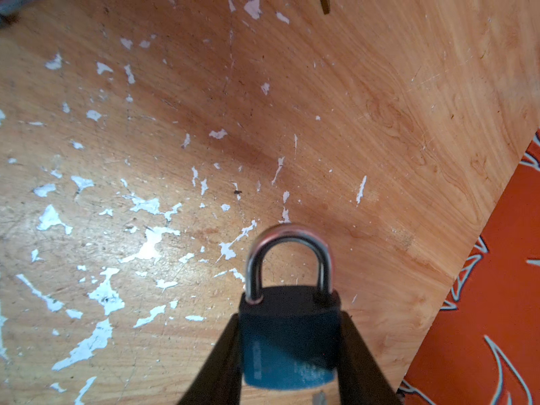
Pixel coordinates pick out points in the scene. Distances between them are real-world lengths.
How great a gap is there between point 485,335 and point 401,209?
0.397 metres

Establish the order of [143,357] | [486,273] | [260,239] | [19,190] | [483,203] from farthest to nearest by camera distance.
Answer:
[486,273]
[483,203]
[143,357]
[19,190]
[260,239]

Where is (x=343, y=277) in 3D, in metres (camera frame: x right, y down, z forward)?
(0.088, 0.082, 0.265)

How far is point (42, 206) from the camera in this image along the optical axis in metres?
0.131

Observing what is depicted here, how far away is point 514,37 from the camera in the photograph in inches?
10.71

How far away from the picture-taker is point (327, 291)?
82 mm

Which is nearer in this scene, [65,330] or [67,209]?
[67,209]

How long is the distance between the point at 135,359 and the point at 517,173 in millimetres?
729

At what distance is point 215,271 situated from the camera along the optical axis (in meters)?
0.188

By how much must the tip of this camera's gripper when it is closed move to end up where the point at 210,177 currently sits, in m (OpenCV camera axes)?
(-0.047, -0.065, 0.067)

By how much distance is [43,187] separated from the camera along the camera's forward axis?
5.04 inches

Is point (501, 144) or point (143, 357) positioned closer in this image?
point (143, 357)

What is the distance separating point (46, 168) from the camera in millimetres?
126

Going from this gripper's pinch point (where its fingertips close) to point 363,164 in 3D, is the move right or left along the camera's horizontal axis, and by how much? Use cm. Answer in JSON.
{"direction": "right", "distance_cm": 8.9}

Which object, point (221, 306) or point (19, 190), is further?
point (221, 306)

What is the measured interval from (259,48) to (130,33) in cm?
7.2

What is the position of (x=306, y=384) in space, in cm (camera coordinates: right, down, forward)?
(1.3, 6.1, 8.3)

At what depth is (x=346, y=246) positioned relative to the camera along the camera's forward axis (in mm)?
251

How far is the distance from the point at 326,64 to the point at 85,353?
25.6cm

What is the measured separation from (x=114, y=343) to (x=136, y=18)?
0.192 m

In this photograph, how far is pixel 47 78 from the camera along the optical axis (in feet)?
0.378

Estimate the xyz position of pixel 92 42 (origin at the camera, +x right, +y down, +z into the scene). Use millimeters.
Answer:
(-87, -74, 117)

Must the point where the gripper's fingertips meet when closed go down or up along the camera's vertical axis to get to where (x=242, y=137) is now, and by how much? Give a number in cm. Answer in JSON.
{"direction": "up", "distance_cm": 9.1}

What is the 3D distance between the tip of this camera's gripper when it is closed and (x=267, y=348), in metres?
0.016

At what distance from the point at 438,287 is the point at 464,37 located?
378 mm

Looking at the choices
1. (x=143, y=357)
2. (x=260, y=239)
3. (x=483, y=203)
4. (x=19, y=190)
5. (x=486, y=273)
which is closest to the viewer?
(x=260, y=239)

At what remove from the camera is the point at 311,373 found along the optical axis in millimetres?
82
